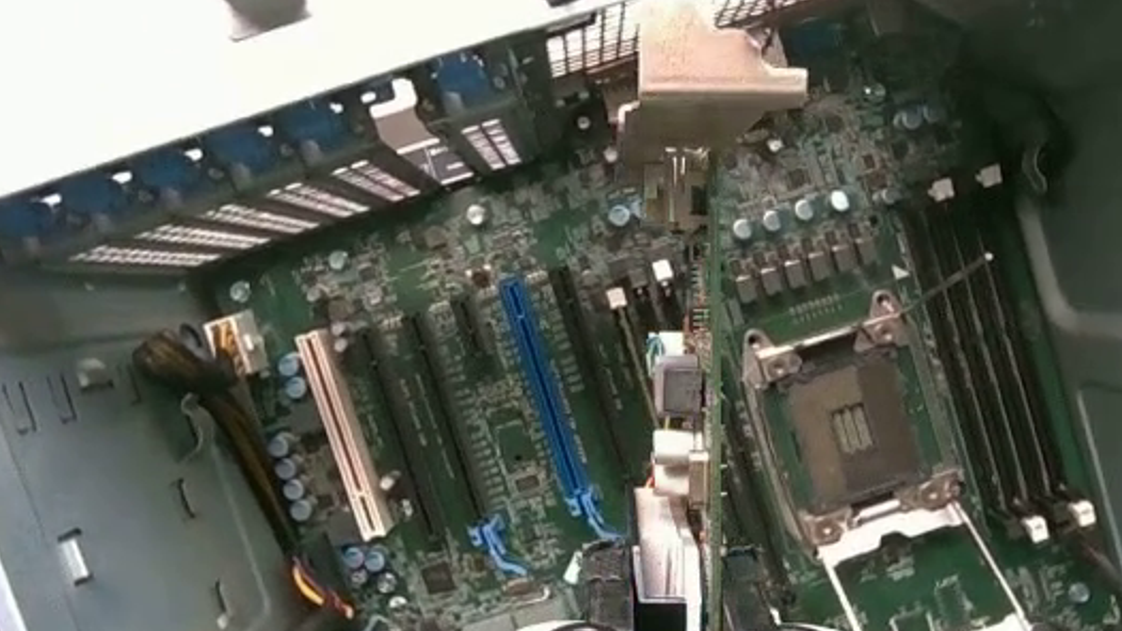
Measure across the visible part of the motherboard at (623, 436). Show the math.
True span ~ 31.7 cm
Edges: (294, 519), (1043, 332)
Apparent span = sqrt((1043 - 294)**2 + (519 - 332)**2) = 772 px
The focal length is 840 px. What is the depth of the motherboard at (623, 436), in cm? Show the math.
Distance from the camera = focal length * true span / apparent span = 840 * 31.7 / 772 = 34.5 cm
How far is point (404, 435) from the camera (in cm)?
33.4
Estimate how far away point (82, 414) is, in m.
0.25
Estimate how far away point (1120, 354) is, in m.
0.31
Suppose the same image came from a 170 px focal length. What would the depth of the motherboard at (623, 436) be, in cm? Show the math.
Distance from the camera = focal length * true span / apparent span = 170 * 31.7 / 772 = 7.0 cm
